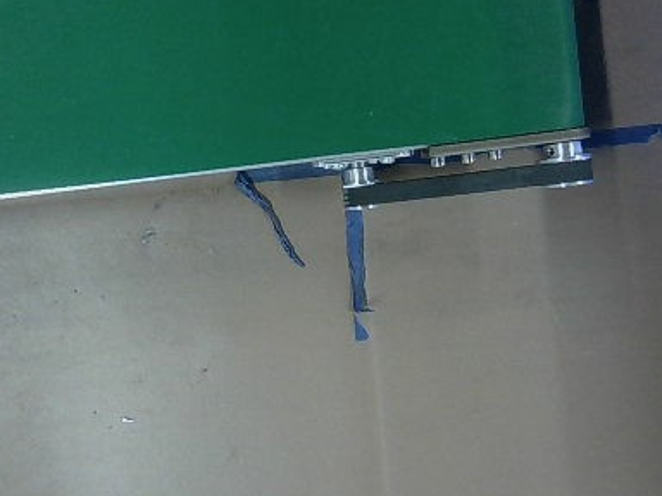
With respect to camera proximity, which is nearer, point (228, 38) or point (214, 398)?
point (228, 38)

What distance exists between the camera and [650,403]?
47.4cm

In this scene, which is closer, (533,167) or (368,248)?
(533,167)

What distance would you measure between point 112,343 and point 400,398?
16.9cm

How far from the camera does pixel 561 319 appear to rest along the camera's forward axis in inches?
18.40

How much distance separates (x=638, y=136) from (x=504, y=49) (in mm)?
125

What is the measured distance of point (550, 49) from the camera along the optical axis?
15.11 inches

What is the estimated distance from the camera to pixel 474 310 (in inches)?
18.30

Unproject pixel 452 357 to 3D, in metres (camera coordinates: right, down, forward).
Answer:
(0.070, 0.063, 0.466)

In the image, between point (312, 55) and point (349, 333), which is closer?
point (312, 55)

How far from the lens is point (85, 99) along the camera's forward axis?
37.6cm

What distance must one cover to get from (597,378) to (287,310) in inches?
7.30

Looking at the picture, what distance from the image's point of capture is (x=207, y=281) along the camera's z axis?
1.498 ft

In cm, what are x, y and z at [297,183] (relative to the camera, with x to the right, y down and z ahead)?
(-1.9, -3.7, 45.5)

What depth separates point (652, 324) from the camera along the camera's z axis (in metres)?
0.47

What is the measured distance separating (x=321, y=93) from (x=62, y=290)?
0.19 m

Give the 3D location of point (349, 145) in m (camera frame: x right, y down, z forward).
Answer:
(0.009, -0.049, 0.381)

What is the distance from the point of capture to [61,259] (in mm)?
452

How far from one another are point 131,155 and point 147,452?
0.600ft

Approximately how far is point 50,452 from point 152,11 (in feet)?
0.84

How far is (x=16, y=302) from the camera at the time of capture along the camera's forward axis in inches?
17.83
